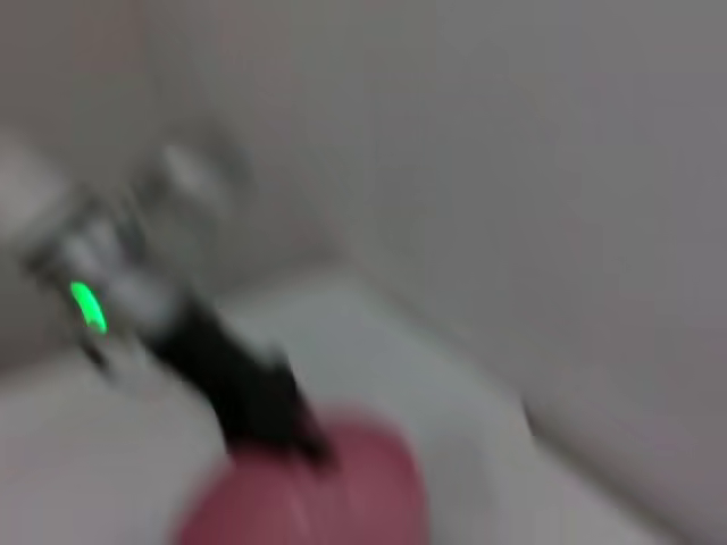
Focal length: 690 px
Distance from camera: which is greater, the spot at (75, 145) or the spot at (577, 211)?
the spot at (75, 145)

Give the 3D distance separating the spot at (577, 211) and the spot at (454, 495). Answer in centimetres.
approx. 23.8 cm

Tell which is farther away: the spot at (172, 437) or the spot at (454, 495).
the spot at (172, 437)

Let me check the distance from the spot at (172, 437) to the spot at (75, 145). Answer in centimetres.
approx. 96.2 cm

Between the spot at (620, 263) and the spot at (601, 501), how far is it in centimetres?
approx. 17.8 cm

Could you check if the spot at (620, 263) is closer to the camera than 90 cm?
yes

